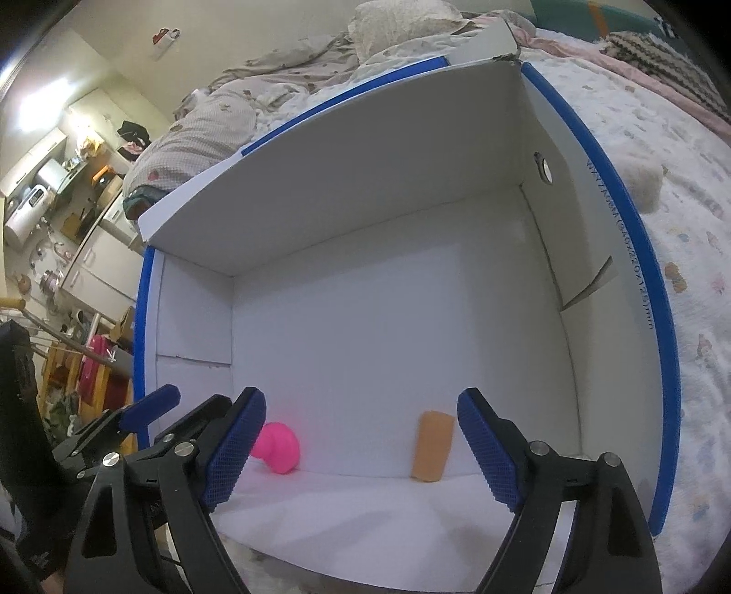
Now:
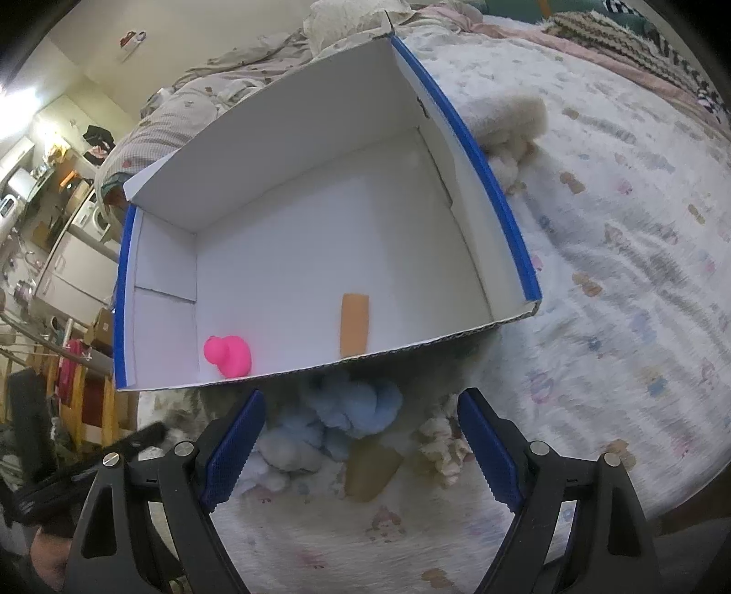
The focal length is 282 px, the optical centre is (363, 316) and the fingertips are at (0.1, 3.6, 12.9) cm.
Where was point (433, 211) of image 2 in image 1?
[541, 313]
